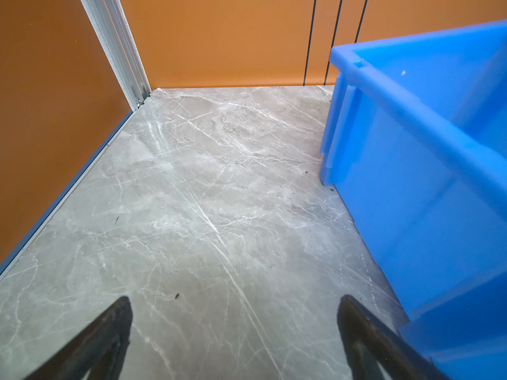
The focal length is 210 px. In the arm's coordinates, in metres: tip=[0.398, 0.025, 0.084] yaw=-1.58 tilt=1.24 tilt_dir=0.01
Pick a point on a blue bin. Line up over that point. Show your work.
Blue bin: at (434, 143)
Spot straight below the gripper: (245, 344)
Offset right in the image ≈ 0.095 m
Offset up in the image ≈ 0.050 m
Image right, in the arm's axes = (cos(yaw), sin(yaw)) = (cos(-1.58), sin(-1.58)) = (-0.009, -1.000)
Image up, in the arm's axes = (-sin(yaw), cos(yaw)) = (1.000, -0.009)
Move = offset right × image right + offset up × image up = 0.095 × (-0.009, -1.000) + 0.050 × (1.000, -0.009) = (0.049, -0.095) m
Target = tip + move = (0.398, 0.025) + (0.049, -0.095) = (0.447, -0.070) m
Length of the move = √(0.049² + (-0.095)²) = 0.107 m
Lined up already (within 0.02 m)? 0.107 ≥ 0.02, so no
